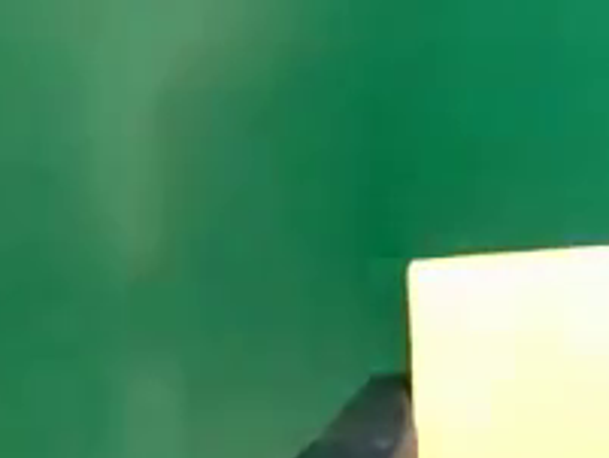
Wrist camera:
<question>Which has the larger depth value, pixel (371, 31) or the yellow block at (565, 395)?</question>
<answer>Pixel (371, 31).</answer>
